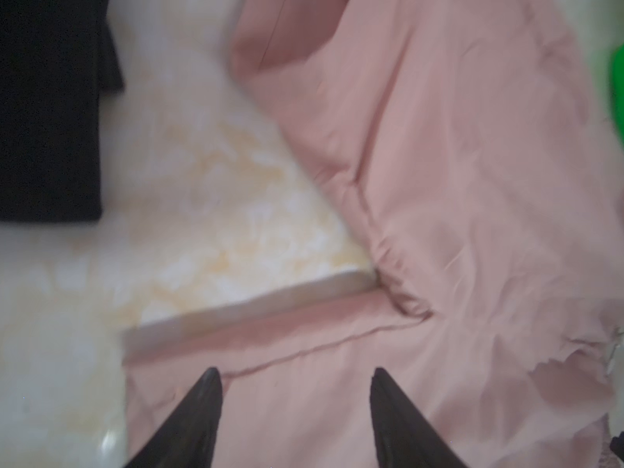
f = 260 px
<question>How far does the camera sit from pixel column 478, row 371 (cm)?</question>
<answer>25.8 cm</answer>
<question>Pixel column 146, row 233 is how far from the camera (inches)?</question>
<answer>5.5 in</answer>
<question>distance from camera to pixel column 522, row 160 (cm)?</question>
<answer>26.2 cm</answer>
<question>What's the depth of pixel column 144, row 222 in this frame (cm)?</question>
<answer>13.9 cm</answer>
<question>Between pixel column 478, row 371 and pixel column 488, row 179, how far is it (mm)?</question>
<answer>167 mm</answer>
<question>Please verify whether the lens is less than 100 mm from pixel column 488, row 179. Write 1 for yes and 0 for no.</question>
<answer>0</answer>
